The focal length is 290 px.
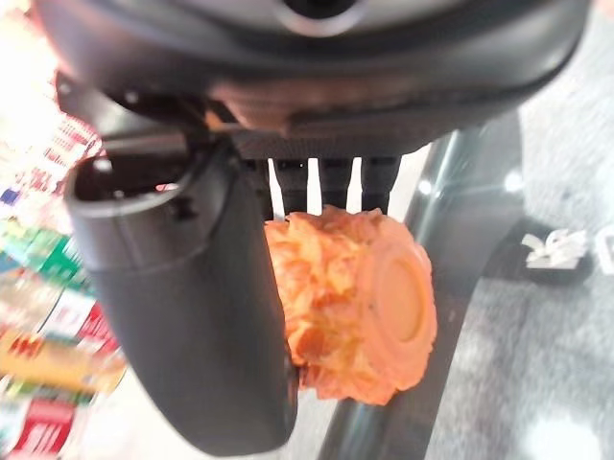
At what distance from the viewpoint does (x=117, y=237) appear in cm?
4.4

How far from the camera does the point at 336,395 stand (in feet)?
0.301

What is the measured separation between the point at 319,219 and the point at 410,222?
0.107m

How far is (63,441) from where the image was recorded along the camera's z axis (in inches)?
12.88

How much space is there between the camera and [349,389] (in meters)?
0.091

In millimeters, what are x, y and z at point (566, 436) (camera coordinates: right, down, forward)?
(86, 65, 93)

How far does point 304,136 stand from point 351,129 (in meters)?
0.010

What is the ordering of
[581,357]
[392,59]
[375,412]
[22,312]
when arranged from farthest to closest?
[22,312], [375,412], [581,357], [392,59]

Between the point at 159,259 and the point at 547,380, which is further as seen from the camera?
the point at 547,380

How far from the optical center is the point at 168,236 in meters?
0.045

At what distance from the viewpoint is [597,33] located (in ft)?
0.526

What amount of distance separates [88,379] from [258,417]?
384 millimetres

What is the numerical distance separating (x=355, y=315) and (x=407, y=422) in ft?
0.266

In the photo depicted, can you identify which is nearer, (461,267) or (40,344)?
(461,267)

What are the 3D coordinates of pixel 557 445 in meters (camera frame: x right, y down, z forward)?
(0.083, 0.068, 0.093)

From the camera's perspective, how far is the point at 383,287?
0.315 ft

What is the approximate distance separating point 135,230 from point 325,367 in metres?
0.069

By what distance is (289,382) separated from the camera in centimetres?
7.9

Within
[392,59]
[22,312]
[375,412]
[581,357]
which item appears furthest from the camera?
[22,312]

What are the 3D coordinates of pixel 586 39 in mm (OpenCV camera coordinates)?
(164, -117, 164)

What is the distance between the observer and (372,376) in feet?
0.298

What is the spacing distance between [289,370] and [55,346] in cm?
38.0

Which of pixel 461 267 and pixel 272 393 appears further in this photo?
pixel 461 267
